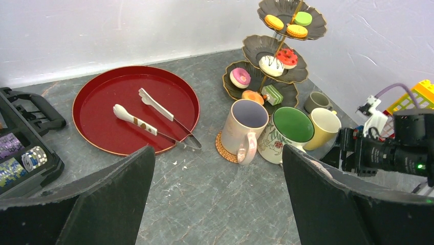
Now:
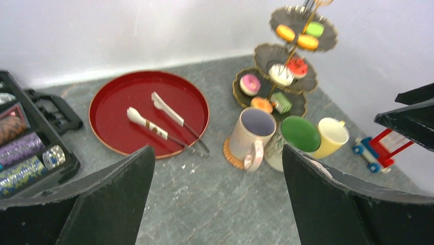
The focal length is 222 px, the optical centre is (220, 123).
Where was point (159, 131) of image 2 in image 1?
[148, 128]
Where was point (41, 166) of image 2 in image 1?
[20, 168]
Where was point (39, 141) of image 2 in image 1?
[17, 142]
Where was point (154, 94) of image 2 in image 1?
[141, 90]
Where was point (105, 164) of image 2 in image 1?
[91, 164]
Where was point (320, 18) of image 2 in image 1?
[308, 8]
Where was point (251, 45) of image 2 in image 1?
[240, 38]
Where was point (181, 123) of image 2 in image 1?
[171, 118]
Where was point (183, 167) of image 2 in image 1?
[175, 163]
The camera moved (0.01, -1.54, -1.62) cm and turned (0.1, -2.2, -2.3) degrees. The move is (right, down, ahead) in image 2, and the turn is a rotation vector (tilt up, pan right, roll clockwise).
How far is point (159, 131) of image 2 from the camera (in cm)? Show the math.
Match in image 1: (148, 128)
Lens distortion: small
With the camera's turn undone = (148, 128) rotated by (-0.1, 2.2, 2.3) degrees = (157, 126)
Parallax in y = 126 - 131 = -5 px, too small to triangulate
Depth ≈ 52.7 cm
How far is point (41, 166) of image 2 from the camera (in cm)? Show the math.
Match in image 1: (20, 168)
Lens distortion: small
With the camera's turn undone = (20, 168) rotated by (-0.1, 2.2, 2.3) degrees = (33, 159)
Parallax in x = 33 - 41 = -8 px, too small to triangulate
Depth ≈ 40.2 cm
